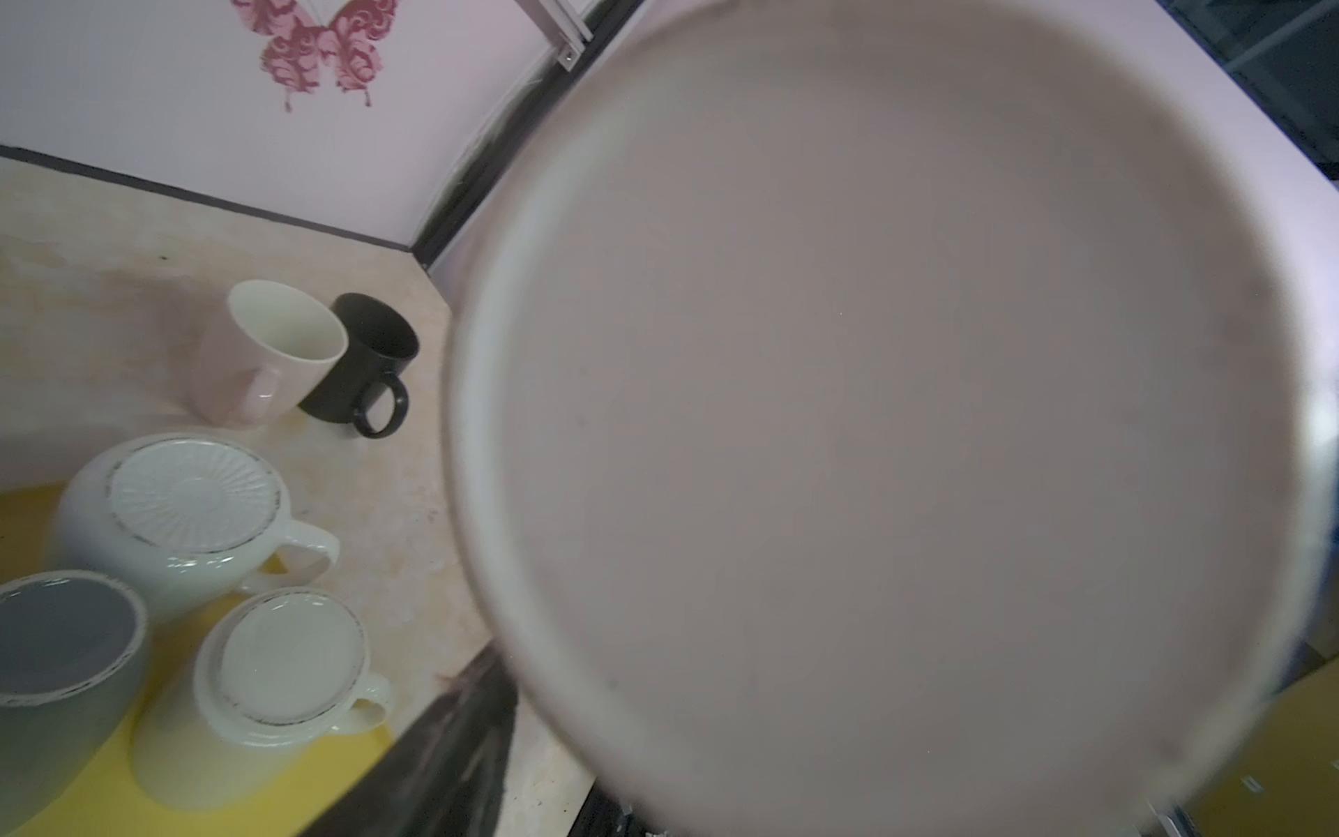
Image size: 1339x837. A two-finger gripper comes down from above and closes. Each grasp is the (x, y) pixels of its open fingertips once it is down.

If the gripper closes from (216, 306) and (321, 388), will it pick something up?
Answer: Yes

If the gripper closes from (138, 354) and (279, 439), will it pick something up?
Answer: No

